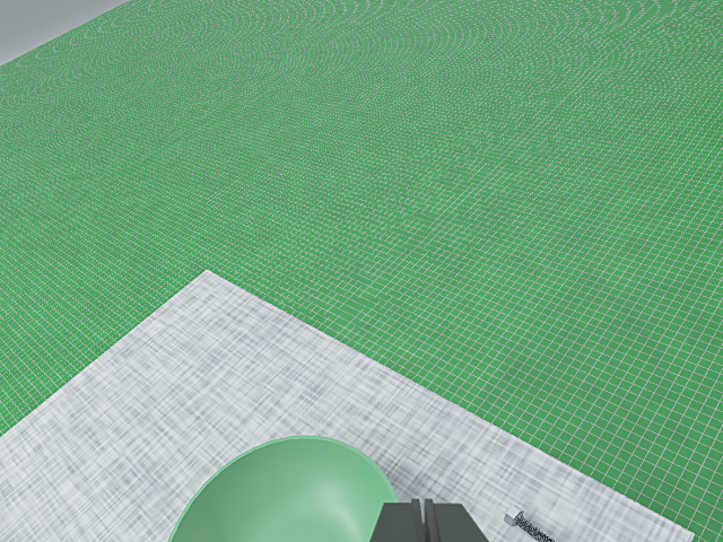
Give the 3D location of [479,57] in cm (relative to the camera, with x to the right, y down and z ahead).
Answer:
(46.6, -84.6, 234.4)

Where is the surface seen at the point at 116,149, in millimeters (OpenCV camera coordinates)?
(-1052, -522, 2553)

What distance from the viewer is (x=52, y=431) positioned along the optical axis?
0.581 m

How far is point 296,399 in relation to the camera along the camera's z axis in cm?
53.6

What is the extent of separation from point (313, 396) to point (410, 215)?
1218mm

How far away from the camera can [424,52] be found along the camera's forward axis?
2.506 meters

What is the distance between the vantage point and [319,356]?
22.32 inches

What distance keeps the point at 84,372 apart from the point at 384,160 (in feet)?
4.759

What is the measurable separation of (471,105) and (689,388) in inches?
50.38

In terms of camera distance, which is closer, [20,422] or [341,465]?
[341,465]

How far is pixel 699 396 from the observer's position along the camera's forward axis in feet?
3.578

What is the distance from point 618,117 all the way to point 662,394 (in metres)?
1.007

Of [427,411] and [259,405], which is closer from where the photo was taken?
[427,411]

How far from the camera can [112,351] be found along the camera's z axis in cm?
64.6

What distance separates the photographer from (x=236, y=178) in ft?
6.919

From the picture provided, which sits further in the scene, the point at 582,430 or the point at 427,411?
the point at 582,430

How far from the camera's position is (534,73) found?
2134 millimetres

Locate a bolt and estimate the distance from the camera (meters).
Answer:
[524,524], 0.398 meters
